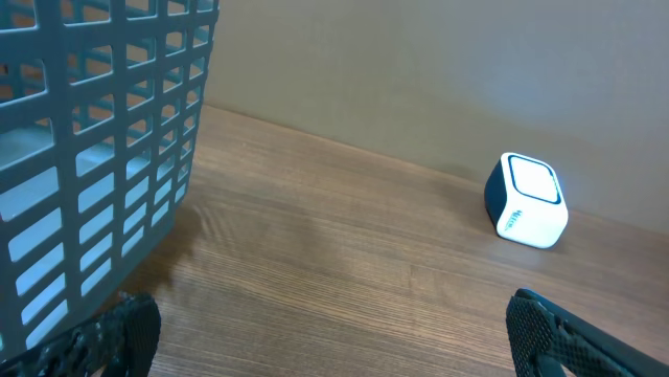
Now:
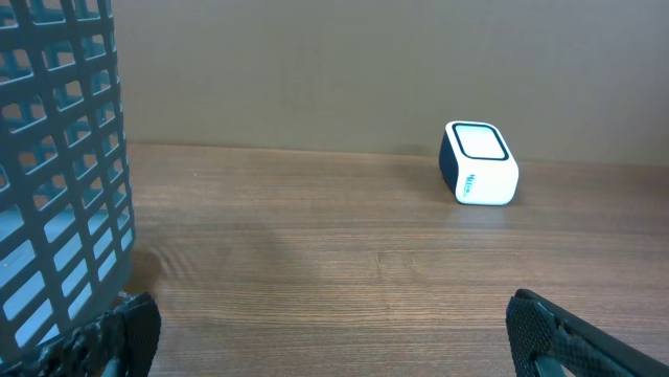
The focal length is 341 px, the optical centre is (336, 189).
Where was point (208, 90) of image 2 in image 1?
[274, 66]
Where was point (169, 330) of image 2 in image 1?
[202, 289]
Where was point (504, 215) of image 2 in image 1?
[542, 259]
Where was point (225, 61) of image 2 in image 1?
[298, 41]
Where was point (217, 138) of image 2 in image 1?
[271, 114]
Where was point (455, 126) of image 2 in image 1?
[511, 157]
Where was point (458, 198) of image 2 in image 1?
[498, 231]
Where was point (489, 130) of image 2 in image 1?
[546, 170]
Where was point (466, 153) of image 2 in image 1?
[517, 187]
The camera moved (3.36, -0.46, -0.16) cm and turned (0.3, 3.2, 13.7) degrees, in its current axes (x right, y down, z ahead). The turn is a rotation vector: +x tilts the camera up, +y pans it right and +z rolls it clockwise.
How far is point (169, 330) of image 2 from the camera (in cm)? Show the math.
Match in image 1: (202, 289)
Lens distortion: small
Without the rotation = (202, 289) rotated by (-0.3, -3.2, -13.7) degrees = (208, 325)
Disparity in x = 208 - 169 = 39 px
Pixels from centre = 208 - 336 = -128 px
Depth = (focal length * move right - pixels from centre * move ahead) / disparity = (341 * 3.36 - (-128) * (-0.16)) / 39 = (1145.76 - 20.48) / 39 = 1125.28 / 39 = 28.9 cm
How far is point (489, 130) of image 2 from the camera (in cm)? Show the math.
Match in image 1: (546, 170)
Lens distortion: small
Without the rotation = (546, 170) rotated by (-0.3, -3.2, -13.7) degrees = (511, 127)
Disparity in x = 511 - 489 = 22 px
Pixels from centre = 511 - 336 = 175 px
Depth = (focal length * move right - pixels from centre * move ahead) / disparity = (341 * 3.36 - 175 * (-0.16)) / 22 = (1145.76 - (-28)) / 22 = 1173.76 / 22 = 53.4 cm
